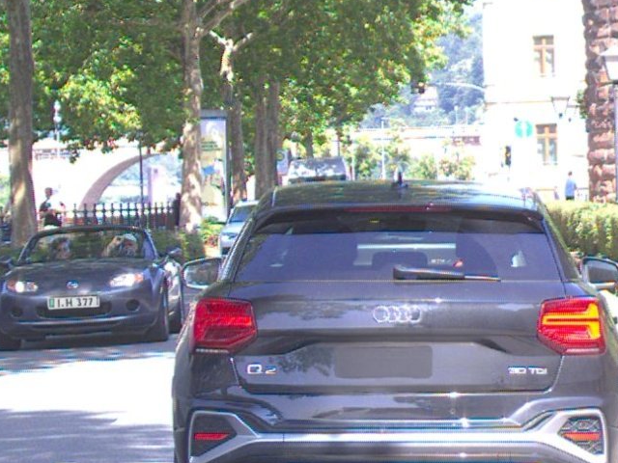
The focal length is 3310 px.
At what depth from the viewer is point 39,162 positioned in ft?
213

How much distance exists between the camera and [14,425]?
2139cm

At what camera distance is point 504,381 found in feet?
40.4

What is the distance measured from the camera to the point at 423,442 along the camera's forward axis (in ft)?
40.2

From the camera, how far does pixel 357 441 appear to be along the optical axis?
12.3 metres

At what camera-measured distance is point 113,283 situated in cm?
3326

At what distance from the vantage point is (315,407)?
1237 centimetres
